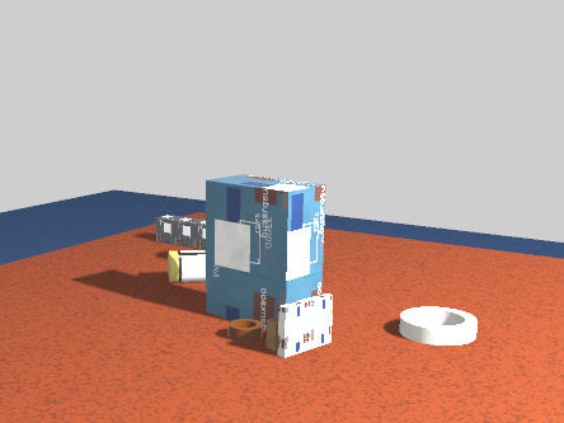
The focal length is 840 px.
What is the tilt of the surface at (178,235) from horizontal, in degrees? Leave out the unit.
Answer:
90
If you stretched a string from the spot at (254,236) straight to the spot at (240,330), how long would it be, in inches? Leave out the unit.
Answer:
6
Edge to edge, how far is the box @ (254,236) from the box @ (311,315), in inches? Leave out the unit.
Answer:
2
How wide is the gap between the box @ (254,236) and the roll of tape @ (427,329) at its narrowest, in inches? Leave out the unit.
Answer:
5
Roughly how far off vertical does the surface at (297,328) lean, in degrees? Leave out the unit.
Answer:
0
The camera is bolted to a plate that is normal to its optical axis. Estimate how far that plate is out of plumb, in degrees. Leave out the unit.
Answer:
10
